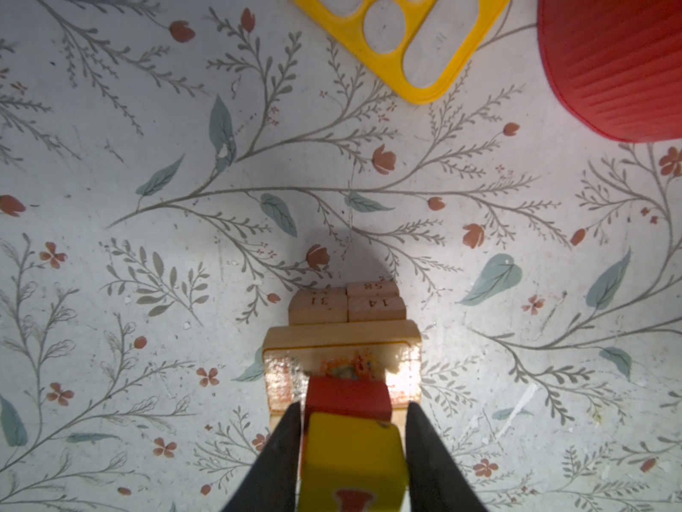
Question: Describe the move, relative to the hand, that would put the fingertips at the flat yellow calculator @ (403, 44). Report lengths in meters.
Answer: 0.022 right, 0.107 up and 0.074 forward

Question: Which is closer to your fingertips, the yellow lettered cube @ (352, 457) or the red pencil cup @ (651, 66)?
Answer: yellow lettered cube

Question: Report the distance the red cube @ (345, 399) lies ahead of the fingertips along the gripper's heading. Report lengths in meters.
Answer: 0.007

